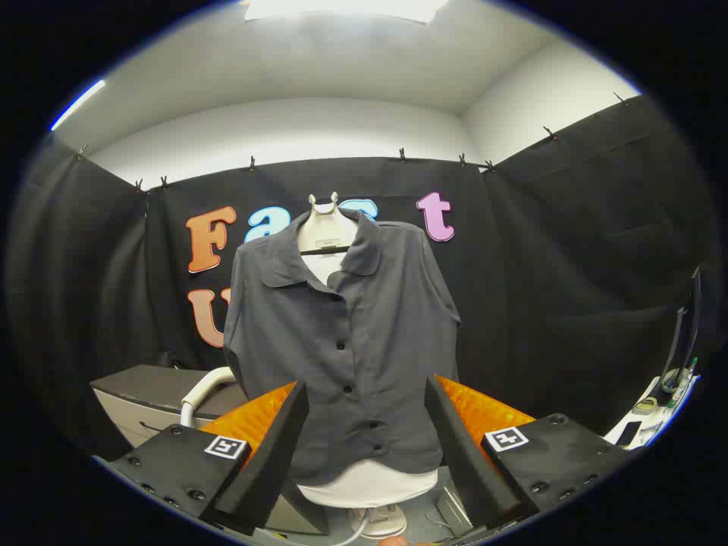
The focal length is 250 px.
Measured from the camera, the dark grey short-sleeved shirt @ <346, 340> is 0.432 m away.
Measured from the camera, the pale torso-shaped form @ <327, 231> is 0.504 m away.
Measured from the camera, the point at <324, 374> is 0.417 m away.
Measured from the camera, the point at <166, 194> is 1.082 m away.
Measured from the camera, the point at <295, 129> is 1.578 m away.
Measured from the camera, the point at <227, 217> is 1.126 m away.
